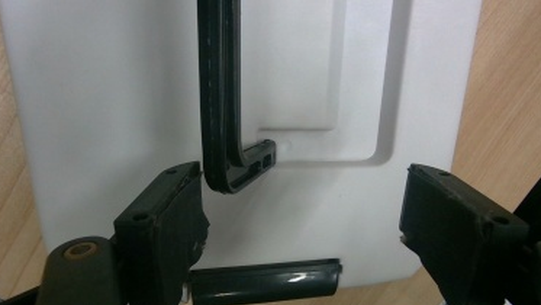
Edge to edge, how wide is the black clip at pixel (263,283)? It measures about 0.018 meters.
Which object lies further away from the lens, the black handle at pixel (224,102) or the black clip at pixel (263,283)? The black clip is the farther one.
